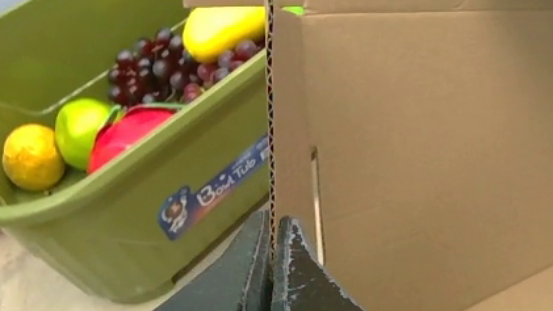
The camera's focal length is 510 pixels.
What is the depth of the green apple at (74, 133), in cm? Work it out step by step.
Actual size ≈ 6.1 cm
Opposite edges: (64, 158), (90, 98)
Size in the image = √((90 − 64)² + (158 − 98)²) = 65 px
Distance from the camera = focal length × actual size / size in the image = 510 × 6.1 / 65 = 47.9 cm
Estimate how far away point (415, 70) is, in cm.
26.8
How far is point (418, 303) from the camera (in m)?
0.30
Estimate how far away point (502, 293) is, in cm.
35.2
